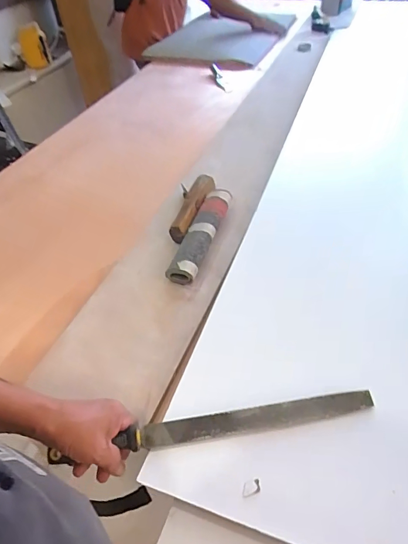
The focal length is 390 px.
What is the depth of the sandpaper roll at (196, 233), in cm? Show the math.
Edges: (224, 189), (176, 283)
Real span ≈ 21.3 cm
Apparent span = √((224 - 176)² + (283 - 189)²) = 106 px
Distance = focal length × real span / apparent span = 390 × 21.3 / 106 = 78.4 cm
